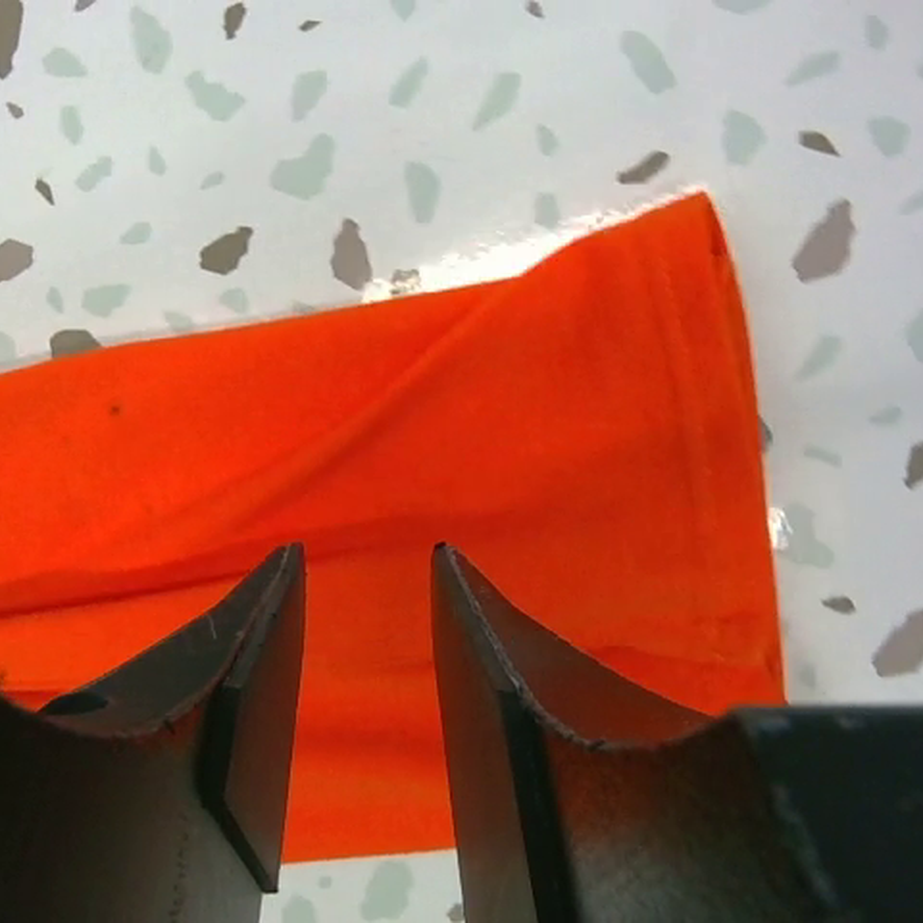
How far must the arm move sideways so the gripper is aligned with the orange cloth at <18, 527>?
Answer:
My estimate is 5 in to the left.
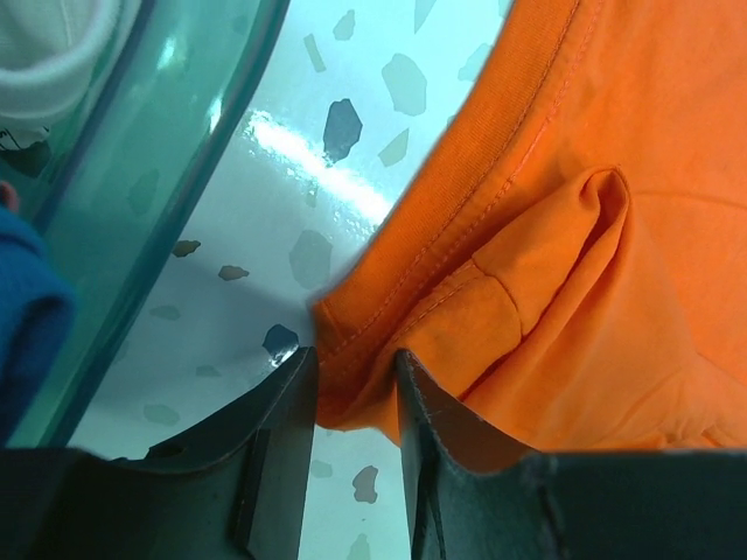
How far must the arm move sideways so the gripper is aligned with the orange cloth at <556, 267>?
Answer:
My estimate is 3 in to the right.
